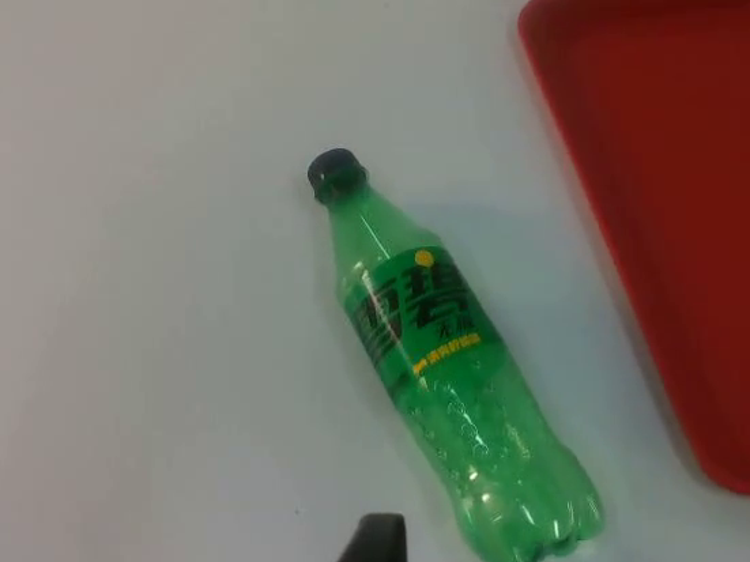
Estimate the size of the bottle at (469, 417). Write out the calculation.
Physical span ≈ 23.9 cm
Endpoints: (312, 163), (555, 554)
Span in pixels = sqrt((555 - 312)^2 + (554 - 163)^2) = 460 px
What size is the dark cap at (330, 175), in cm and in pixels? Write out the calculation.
Physical span ≈ 2.9 cm
Endpoints: (310, 184), (359, 163)
Span in pixels = sqrt((359 - 310)^2 + (184 - 163)^2) = 53 px
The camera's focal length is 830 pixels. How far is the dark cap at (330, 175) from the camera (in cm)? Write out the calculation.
Depth = focal length * physical span / span in pixels = 830 * 2.9 / 53 = 45.4 cm
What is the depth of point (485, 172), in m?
0.501
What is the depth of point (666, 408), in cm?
44.2
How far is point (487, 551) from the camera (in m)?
0.377
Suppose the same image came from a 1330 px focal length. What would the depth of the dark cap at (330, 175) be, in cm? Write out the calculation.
Depth = focal length * physical span / span in pixels = 1330 * 2.9 / 53 = 72.8 cm
